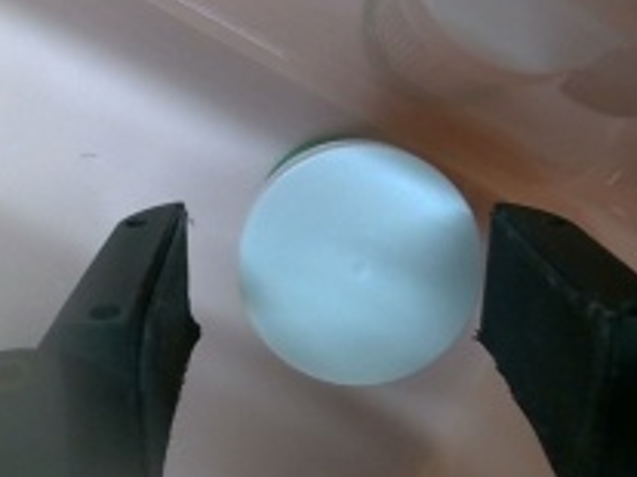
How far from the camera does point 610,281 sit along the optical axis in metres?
0.08

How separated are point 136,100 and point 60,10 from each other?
0.03m

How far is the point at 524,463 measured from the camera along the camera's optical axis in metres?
0.18

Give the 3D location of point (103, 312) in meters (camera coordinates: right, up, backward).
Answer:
(-0.024, -0.008, -0.074)

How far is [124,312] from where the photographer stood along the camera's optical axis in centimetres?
7.3

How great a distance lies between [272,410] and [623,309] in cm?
11.2

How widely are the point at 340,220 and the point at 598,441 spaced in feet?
0.16

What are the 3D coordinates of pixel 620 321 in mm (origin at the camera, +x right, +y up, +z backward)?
(31, -9, -72)

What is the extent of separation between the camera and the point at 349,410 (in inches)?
6.76

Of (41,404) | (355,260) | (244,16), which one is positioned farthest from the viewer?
(244,16)

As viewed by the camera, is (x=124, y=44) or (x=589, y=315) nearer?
(x=589, y=315)

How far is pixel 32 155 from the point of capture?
15.8 cm

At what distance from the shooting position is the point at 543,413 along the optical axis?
86 millimetres

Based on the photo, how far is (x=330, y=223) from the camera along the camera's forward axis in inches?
4.25

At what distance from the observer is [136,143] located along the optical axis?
0.16 meters

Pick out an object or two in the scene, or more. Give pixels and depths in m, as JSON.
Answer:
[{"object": "round white cap", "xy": [361, 263], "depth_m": 0.109}]

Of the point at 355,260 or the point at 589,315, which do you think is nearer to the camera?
the point at 589,315

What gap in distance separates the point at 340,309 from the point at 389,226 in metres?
0.02
